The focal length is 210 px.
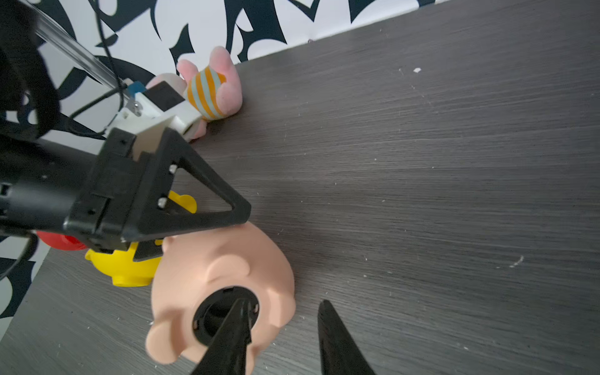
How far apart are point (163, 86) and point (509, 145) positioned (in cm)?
31.8

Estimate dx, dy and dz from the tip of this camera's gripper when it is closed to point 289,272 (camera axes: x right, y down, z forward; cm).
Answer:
(-0.1, 1.2, 7.3)

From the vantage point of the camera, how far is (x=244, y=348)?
0.275ft

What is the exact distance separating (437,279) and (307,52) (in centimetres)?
36.1

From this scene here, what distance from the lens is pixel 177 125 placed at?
0.186m

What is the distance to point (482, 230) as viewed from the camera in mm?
174

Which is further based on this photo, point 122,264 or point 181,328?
point 122,264

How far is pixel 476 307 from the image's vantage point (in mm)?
158

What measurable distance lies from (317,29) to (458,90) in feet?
0.886

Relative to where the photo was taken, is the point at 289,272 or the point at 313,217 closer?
the point at 289,272

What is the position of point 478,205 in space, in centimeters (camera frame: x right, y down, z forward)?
(16.3, 1.3, 18.2)

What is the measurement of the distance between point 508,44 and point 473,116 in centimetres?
9.3

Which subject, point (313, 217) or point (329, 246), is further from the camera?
point (313, 217)

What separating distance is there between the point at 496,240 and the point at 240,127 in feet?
1.124

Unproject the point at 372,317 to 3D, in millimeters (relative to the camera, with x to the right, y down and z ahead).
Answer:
(71, 104, 182)

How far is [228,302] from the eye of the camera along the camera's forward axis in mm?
138

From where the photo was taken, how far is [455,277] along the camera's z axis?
17.0cm

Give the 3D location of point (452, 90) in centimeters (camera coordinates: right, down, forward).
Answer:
(17.9, -10.1, 23.2)

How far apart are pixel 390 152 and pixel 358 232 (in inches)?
3.61

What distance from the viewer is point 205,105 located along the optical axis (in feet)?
1.110

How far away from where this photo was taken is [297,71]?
1.165 ft

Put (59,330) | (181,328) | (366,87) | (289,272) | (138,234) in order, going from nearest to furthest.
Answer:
1. (138,234)
2. (181,328)
3. (289,272)
4. (366,87)
5. (59,330)

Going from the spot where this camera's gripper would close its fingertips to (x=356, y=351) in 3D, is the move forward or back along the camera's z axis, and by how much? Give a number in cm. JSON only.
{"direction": "back", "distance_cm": 3.1}

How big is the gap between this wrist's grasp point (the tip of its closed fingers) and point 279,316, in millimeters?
59

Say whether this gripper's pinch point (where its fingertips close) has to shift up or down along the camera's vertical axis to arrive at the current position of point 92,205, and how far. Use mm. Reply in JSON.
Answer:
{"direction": "up", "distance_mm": 43}

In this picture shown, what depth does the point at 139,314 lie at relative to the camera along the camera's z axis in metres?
0.294

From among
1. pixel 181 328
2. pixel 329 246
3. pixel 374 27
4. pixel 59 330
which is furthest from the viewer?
pixel 59 330
